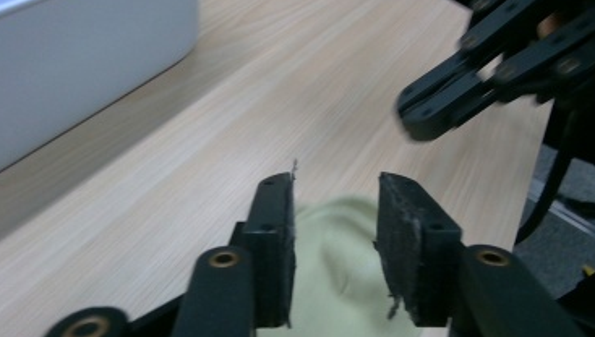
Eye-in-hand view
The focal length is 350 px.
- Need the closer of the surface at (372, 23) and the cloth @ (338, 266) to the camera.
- The cloth @ (338, 266)
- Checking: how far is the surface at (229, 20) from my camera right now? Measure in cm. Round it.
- 29 cm
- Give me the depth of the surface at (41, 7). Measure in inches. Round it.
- 5 in
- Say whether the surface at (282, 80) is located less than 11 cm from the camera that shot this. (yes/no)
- No
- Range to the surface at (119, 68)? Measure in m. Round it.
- 0.20 m
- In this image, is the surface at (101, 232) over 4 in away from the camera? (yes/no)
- Yes
